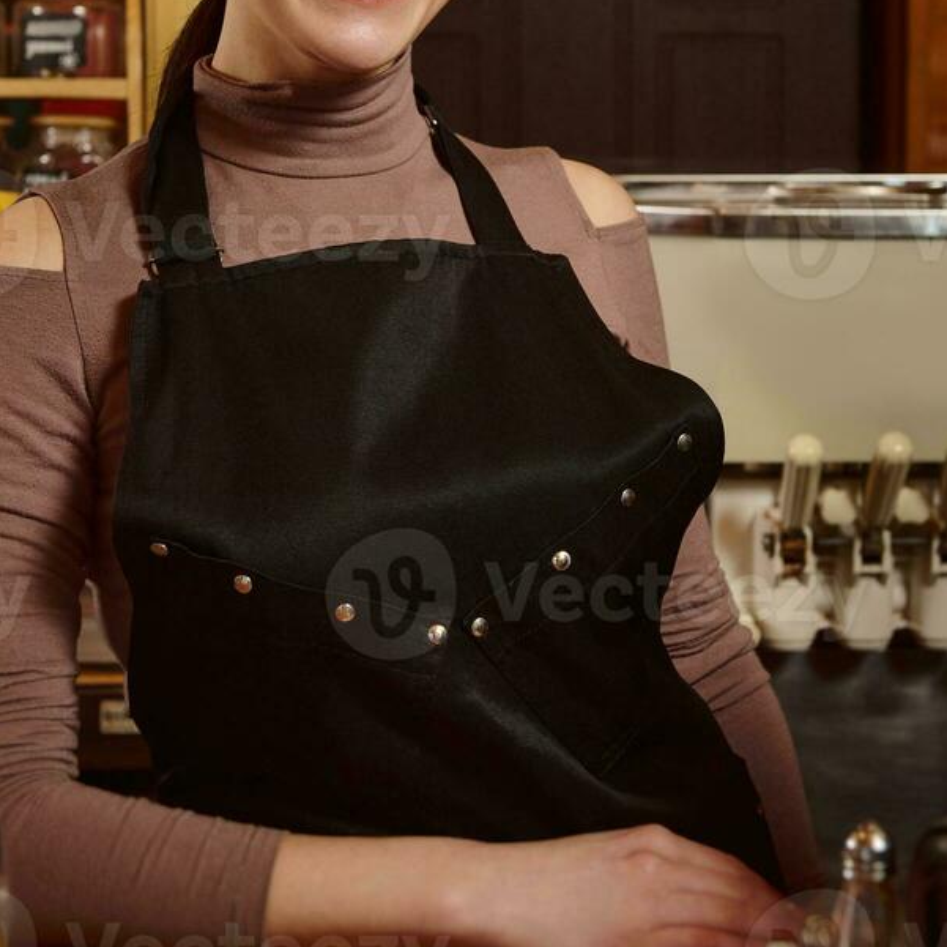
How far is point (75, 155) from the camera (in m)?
2.514
